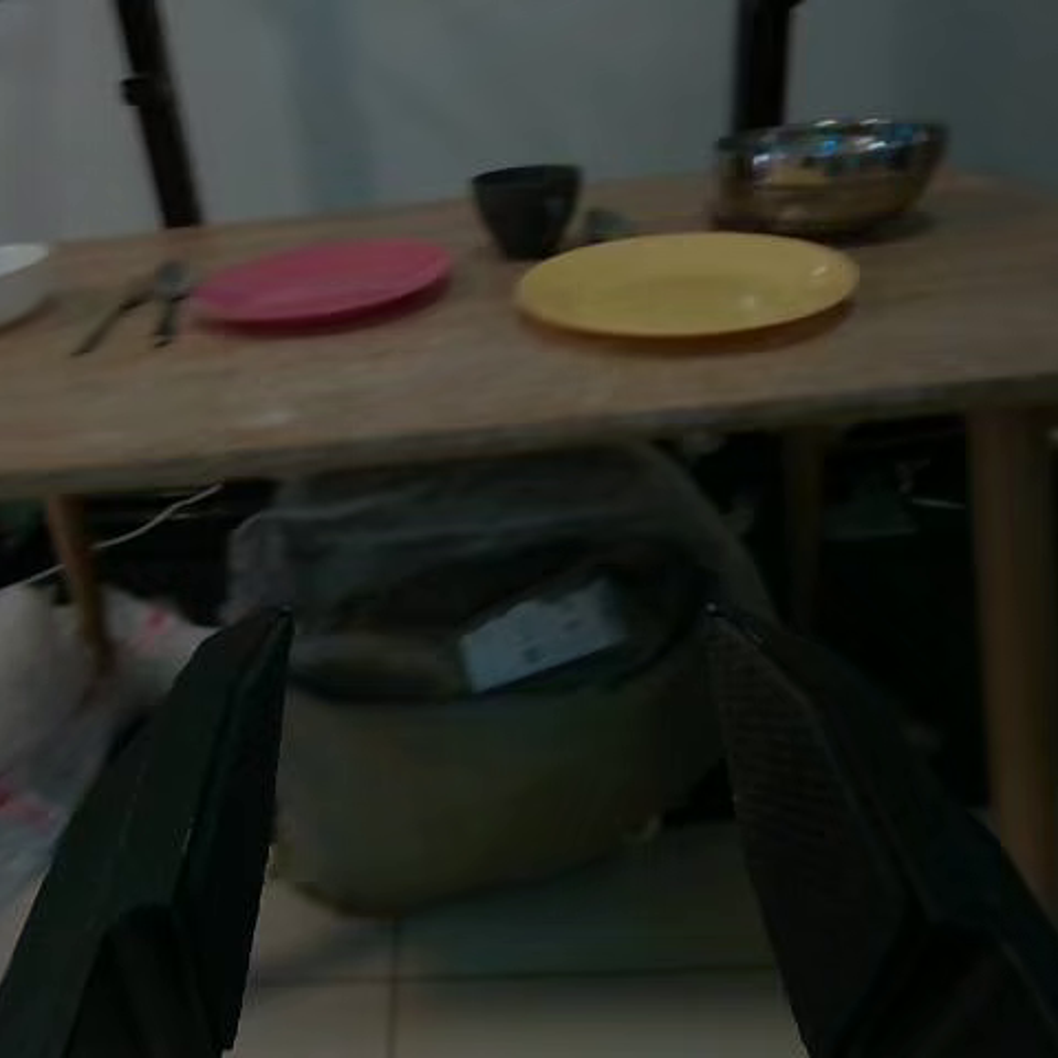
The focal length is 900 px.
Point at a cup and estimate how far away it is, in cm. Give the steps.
Location: (525, 203)
Endpoints: (479, 212), (574, 212)
Size in pixels = 574 - 479 = 95 px
Real size ~ 7.6 cm
Depth = focal length * real size / size in pixels = 900 * 7.6 / 95 = 72.0 cm
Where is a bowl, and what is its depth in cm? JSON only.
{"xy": [825, 177], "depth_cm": 66.0}
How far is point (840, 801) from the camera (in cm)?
7.8
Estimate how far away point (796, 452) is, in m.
1.056
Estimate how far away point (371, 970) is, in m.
0.940
